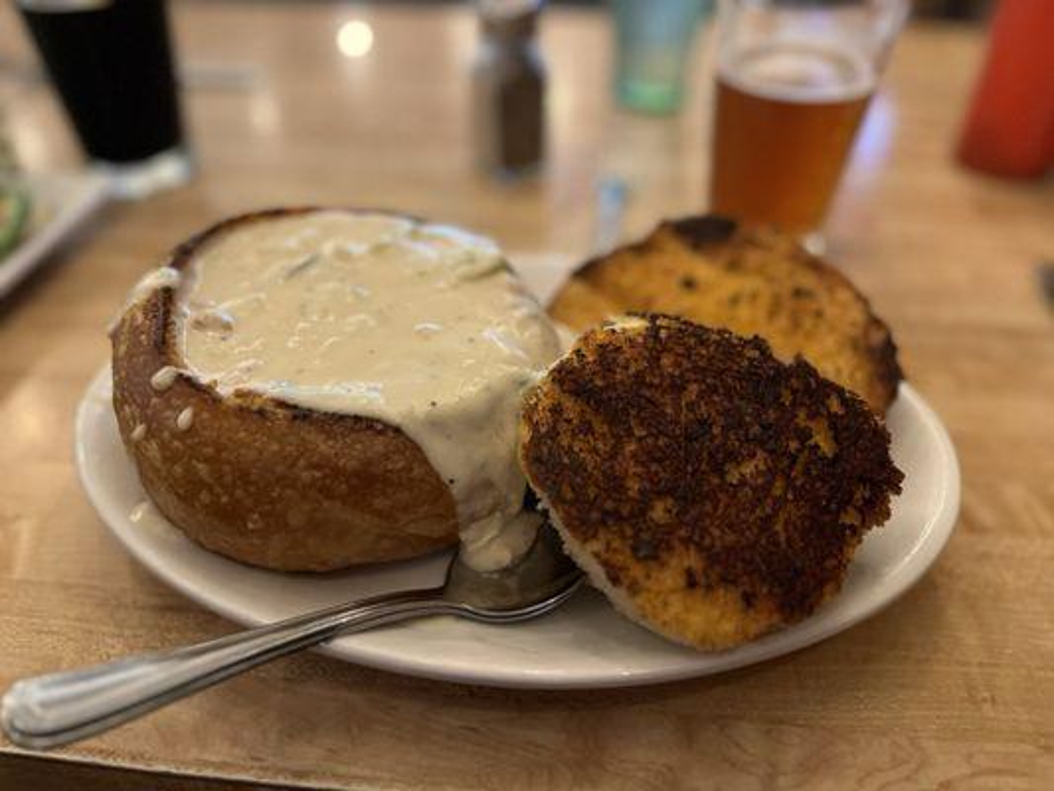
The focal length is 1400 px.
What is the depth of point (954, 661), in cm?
47.4
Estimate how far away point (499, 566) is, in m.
0.47
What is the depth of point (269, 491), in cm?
45.7
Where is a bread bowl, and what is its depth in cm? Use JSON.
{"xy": [333, 406], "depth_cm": 45.7}
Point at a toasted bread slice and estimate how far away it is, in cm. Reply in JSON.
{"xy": [702, 477], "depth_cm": 44.6}
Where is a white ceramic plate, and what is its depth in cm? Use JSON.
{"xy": [550, 637], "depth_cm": 44.8}
